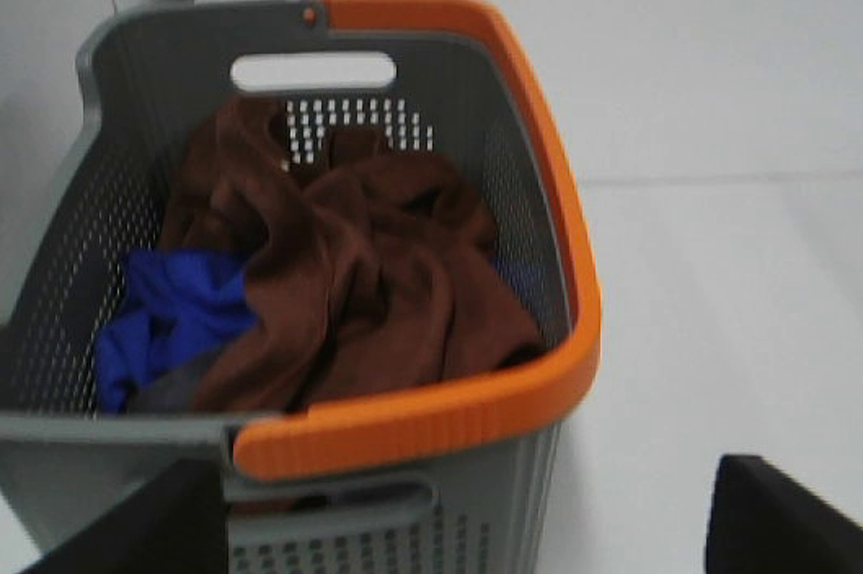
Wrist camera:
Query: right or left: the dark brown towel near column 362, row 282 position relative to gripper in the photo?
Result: Left.
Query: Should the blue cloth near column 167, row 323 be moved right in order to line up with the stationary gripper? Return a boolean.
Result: True
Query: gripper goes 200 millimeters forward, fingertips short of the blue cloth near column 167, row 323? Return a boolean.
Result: True
